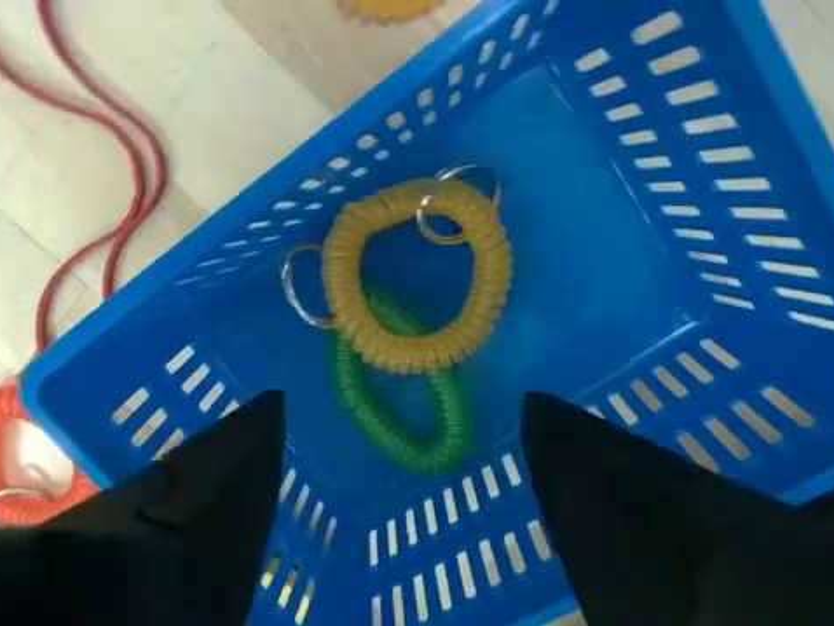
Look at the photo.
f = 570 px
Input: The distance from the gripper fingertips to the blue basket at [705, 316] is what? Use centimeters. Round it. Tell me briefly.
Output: From the fingertips, the distance to the blue basket at [705, 316] comes to 10 cm.
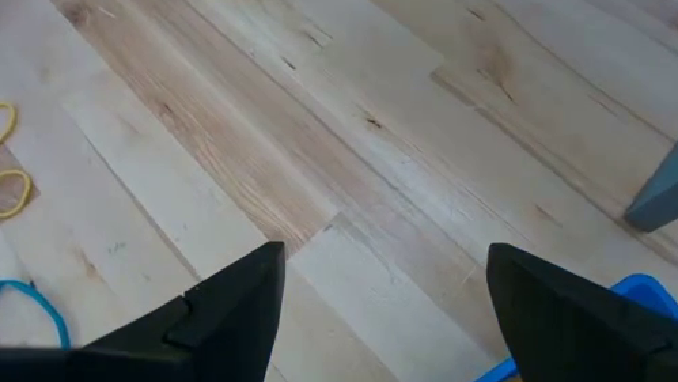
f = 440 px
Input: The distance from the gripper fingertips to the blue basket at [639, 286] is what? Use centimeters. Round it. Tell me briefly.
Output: From the fingertips, the distance to the blue basket at [639, 286] comes to 15 cm.
